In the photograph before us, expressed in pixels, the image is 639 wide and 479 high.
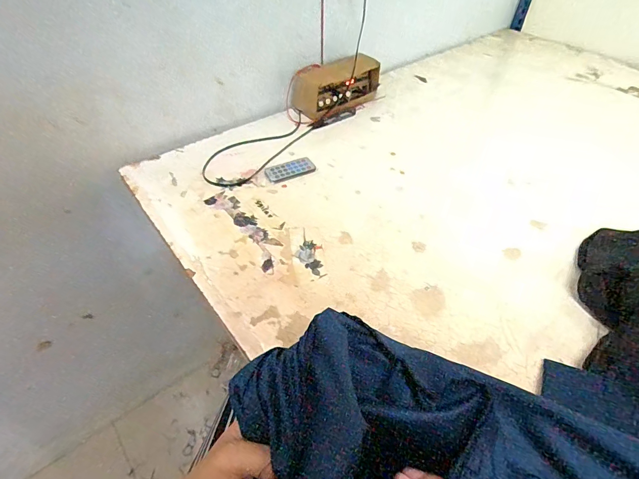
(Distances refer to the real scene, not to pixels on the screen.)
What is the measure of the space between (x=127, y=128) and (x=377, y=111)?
1.548 ft

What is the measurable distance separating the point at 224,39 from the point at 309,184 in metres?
0.29

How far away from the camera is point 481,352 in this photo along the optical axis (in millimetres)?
414

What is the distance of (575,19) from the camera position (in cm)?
101.3

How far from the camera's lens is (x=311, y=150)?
2.211 feet

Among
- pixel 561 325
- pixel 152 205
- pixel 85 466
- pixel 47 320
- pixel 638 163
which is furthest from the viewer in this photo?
pixel 85 466

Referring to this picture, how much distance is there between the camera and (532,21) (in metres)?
1.06

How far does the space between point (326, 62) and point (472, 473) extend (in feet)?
2.43

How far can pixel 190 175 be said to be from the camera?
61.9 centimetres

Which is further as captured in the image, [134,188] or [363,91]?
[363,91]

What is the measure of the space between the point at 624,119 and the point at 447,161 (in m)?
0.42

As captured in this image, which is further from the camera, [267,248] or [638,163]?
[638,163]

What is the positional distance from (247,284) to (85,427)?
895 mm

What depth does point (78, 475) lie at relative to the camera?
103.7cm

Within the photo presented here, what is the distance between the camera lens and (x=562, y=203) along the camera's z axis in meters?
0.59

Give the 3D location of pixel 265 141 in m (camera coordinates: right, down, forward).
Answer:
(-0.101, -0.184, 0.689)

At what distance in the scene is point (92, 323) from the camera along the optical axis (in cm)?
86.5

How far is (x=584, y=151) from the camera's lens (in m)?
0.69

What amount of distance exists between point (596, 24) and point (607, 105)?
0.37m

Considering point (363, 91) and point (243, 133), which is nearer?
point (243, 133)

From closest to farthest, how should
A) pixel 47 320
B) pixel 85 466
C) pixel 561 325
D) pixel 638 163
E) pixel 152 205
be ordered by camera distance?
pixel 561 325 < pixel 152 205 < pixel 638 163 < pixel 47 320 < pixel 85 466

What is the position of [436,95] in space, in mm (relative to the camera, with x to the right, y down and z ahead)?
(260, -322, 818)

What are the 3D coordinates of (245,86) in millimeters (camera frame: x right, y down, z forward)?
(-141, -291, 696)
